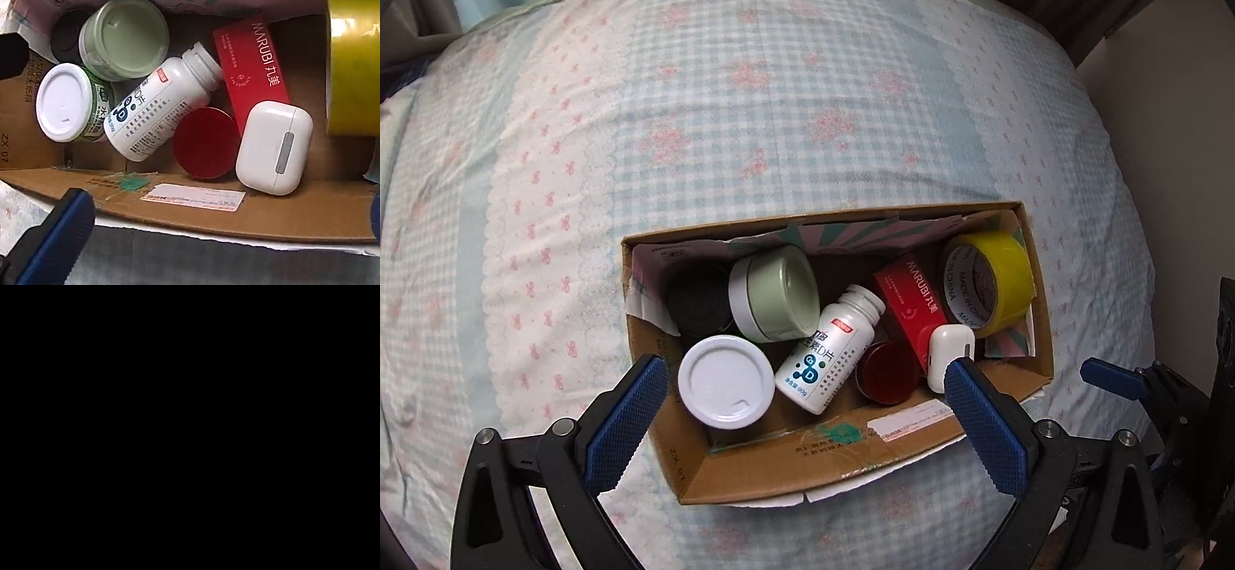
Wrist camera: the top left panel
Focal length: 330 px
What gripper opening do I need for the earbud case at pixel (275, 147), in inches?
1.7in
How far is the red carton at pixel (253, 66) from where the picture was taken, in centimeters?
23.2cm
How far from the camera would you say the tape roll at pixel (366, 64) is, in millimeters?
165mm
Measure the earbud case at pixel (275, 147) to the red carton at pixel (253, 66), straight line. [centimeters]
6.2cm
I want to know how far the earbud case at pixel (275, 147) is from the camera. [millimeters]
202mm
